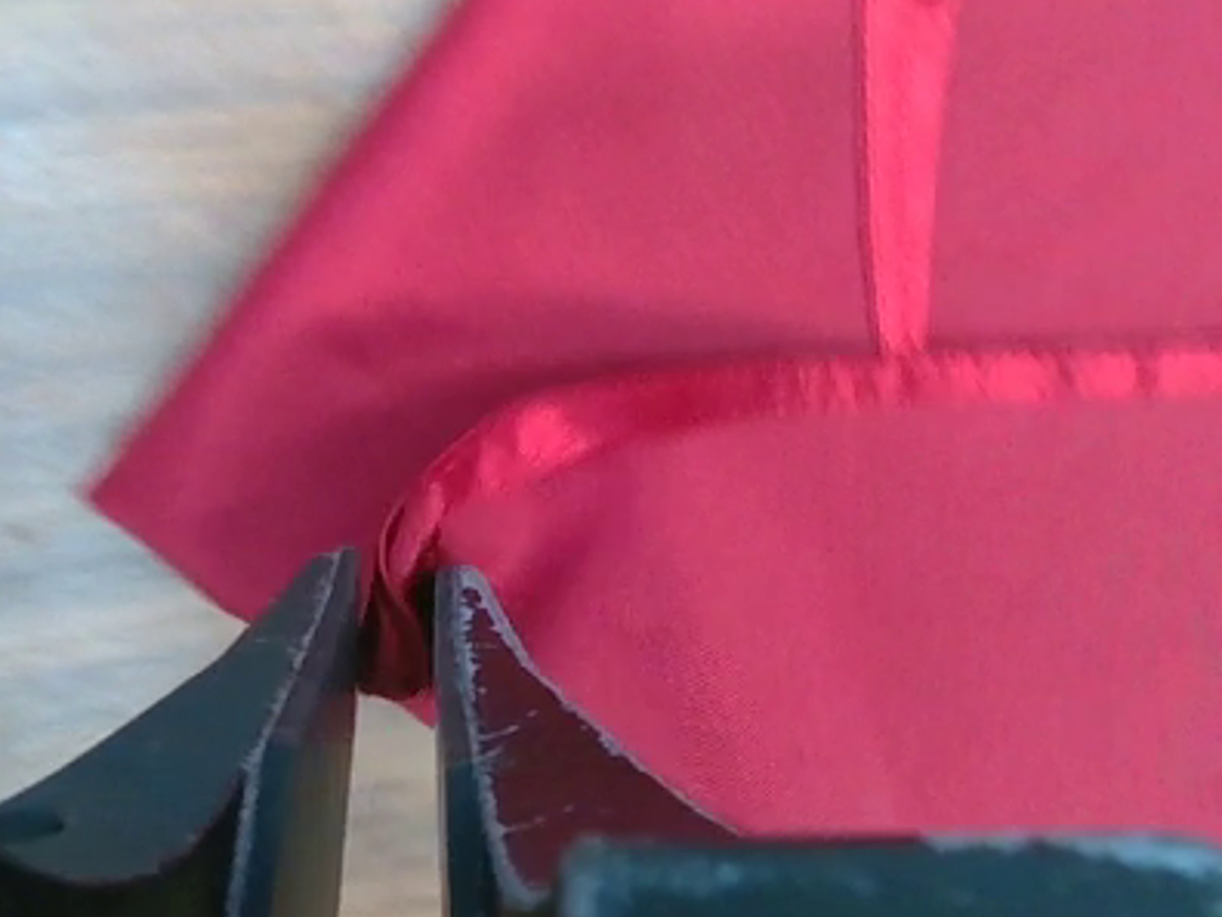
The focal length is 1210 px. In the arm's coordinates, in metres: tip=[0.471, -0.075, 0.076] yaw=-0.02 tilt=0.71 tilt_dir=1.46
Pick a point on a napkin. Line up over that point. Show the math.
Napkin: at (751, 257)
Spot straight below the gripper: (381, 497)
Error right in the picture ≈ 0.062 m
Error up in the picture ≈ 0.039 m
Picture right, in the arm's axes = (cos(yaw), sin(yaw)) = (cos(-0.02), sin(-0.02)) = (1.000, -0.020)
Picture up, in the arm's axes = (-sin(yaw), cos(yaw)) = (0.020, 1.000)
Move = error right × picture right + error up × picture up = 0.062 × (1.000, -0.020) + 0.039 × (0.020, 1.000) = (0.063, 0.038) m
Target = tip + move = (0.471, -0.075) + (0.063, 0.038) = (0.534, -0.037) m
Distance to move = √(0.063² + 0.038²) = 0.074 m
Already lined up (within 0.02 m)? 0.074 ≥ 0.02, so no
